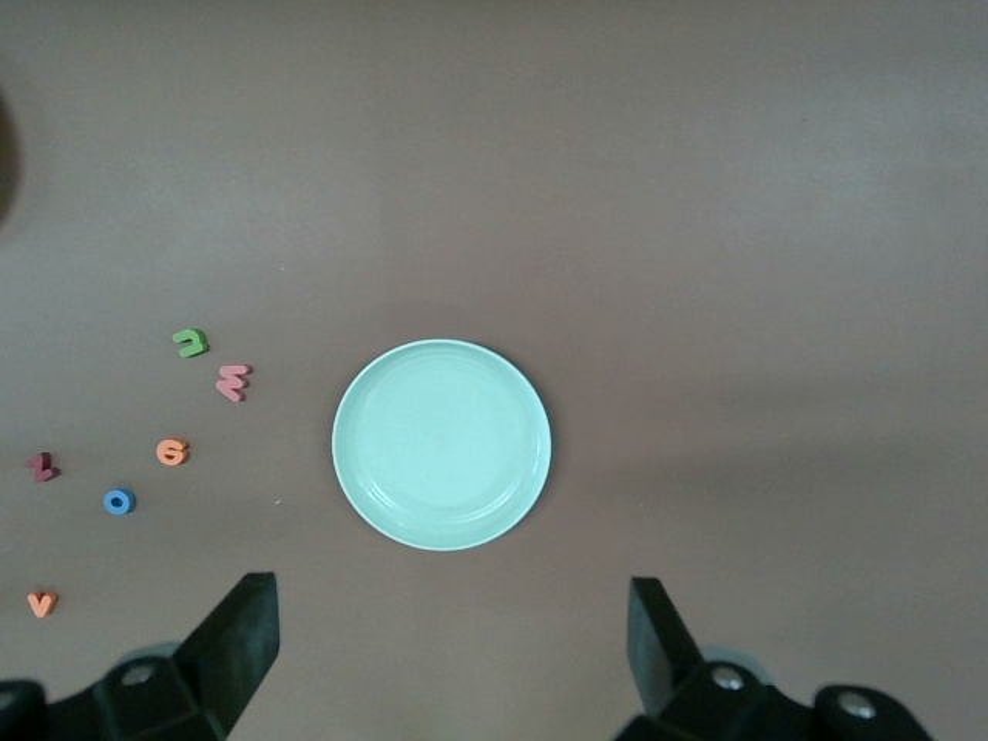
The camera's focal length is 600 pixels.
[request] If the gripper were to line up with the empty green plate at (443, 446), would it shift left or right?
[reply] Left
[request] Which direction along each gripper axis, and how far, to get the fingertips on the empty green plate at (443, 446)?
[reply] Left 3.6 centimetres, down 5.6 centimetres, forward 39.5 centimetres
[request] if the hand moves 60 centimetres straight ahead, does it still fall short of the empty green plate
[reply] No
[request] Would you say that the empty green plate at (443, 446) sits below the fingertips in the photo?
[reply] No
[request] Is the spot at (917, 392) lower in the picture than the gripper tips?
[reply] No
